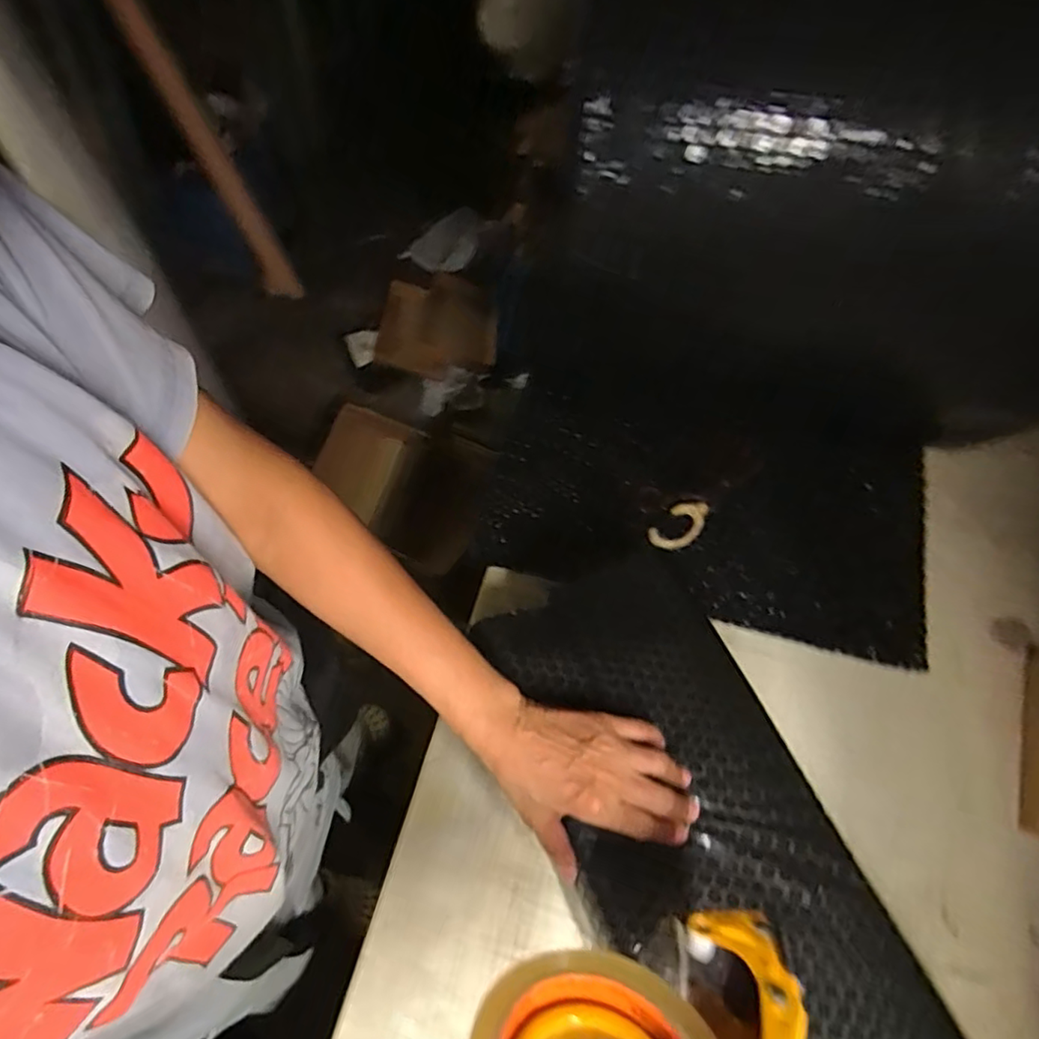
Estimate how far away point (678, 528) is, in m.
0.65
